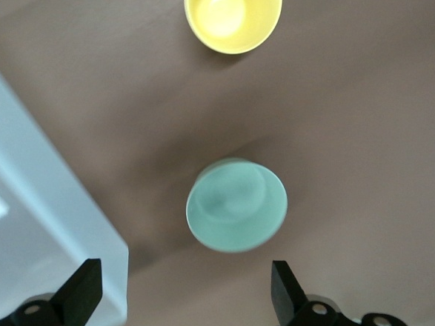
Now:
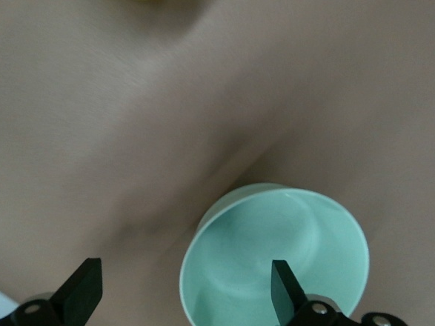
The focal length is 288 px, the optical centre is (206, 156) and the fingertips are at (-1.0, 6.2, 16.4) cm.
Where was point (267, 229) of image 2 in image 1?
[237, 186]
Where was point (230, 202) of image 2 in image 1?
[218, 166]
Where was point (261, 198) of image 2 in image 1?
[236, 167]
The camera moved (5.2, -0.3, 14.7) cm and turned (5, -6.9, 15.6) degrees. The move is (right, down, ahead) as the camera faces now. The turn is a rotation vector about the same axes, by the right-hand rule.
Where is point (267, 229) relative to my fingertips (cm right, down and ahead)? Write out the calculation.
In image 1: (237, 186)
Lens distortion: small
With the camera's turn undone = (237, 186) rotated by (-5, 6.9, -15.6) degrees = (284, 198)
Parallax in y = 198 - 229 = -31 px
Pixels from centre = 198 - 156 = 42 px
Depth = (focal length * move down - pixels from centre * move ahead) / parallax = (288 * (-0.3) - 42 * 14.7) / (-31) = (-86.4 - 617.4) / (-31) = -703.8 / (-31) = 22.7 cm
Right of the camera = (x - centre x) * depth / focal length = (267 - 206) * 22.7 / 288 = 4.8 cm
Down from the camera = (y - centre y) * depth / focal length = (229 - 156) * 22.7 / 288 = 5.8 cm
Offset = (right, down, depth) - fingertips = (4.8, 5.8, 22.7) - (-1.0, 6.2, 16.4) = (5.8, -0.4, 6.3) cm
Would closing now pinch that exact spot? no
